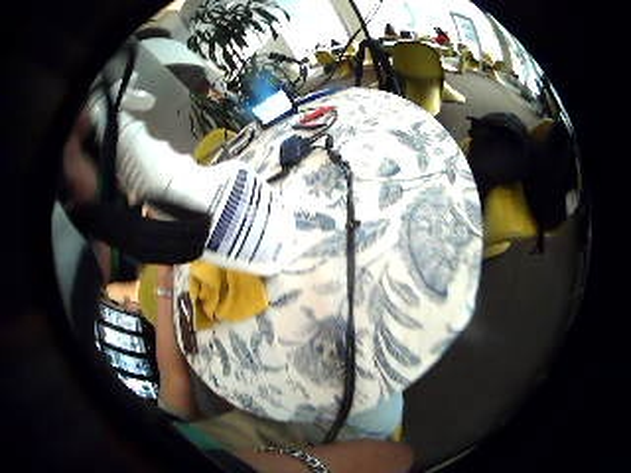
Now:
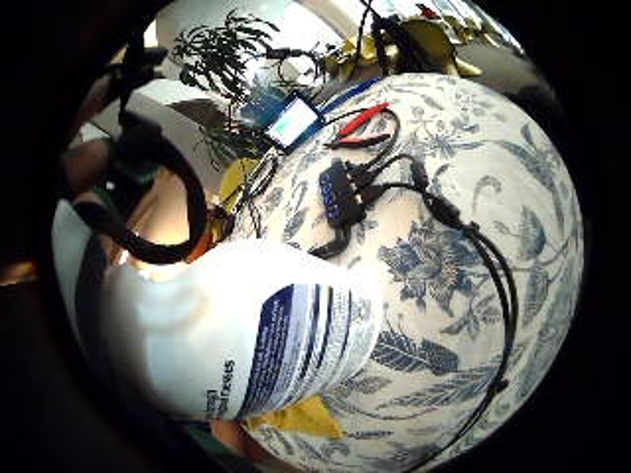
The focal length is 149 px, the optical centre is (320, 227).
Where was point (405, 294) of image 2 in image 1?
[310, 192]
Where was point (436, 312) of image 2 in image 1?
[324, 198]
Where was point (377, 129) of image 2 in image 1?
[324, 120]
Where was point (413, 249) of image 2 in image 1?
[318, 174]
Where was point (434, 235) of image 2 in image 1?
[329, 167]
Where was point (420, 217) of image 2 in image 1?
[325, 161]
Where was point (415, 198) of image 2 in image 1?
[324, 152]
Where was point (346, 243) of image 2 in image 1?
[286, 174]
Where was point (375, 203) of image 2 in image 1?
[307, 155]
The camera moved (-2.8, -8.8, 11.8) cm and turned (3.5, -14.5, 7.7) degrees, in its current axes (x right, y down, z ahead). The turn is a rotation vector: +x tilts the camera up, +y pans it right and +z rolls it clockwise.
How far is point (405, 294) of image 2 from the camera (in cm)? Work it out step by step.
In image 1: (310, 192)
Lens distortion: too large to triangulate
Depth ~ 9.3 cm
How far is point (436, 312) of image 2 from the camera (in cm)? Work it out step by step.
In image 1: (324, 198)
Lens distortion: too large to triangulate
Depth ~ 7.4 cm
